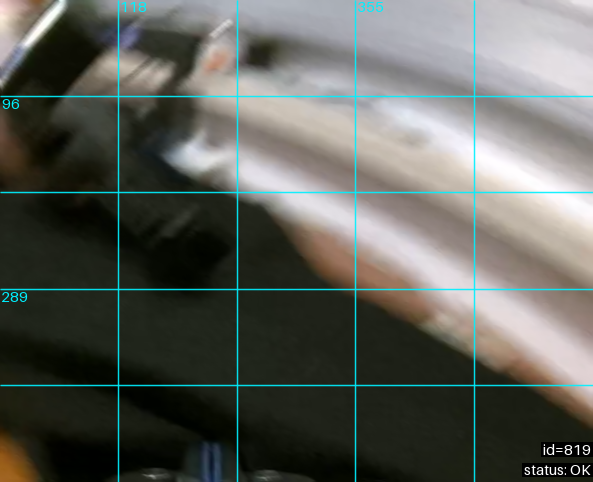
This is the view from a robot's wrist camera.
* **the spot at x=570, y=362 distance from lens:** 37.7cm.
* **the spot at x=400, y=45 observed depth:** 53.4cm.
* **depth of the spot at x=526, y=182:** 47.9cm.
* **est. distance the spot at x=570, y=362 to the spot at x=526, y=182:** 18.4cm.
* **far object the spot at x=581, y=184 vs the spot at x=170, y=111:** The spot at x=170, y=111.
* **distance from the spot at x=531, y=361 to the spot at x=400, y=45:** 34.7cm.
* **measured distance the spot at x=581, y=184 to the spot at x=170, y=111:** 44.1cm.
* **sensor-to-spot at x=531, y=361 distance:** 39.0cm.
